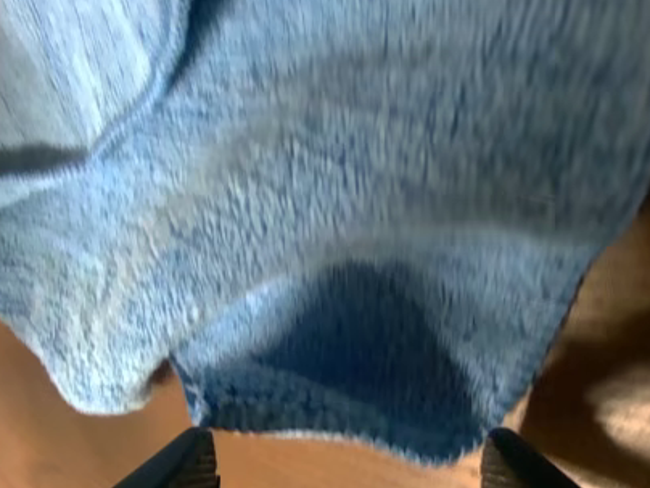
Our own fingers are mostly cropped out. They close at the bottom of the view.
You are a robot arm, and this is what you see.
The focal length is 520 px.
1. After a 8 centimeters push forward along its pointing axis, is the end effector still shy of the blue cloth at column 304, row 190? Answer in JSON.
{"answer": false}
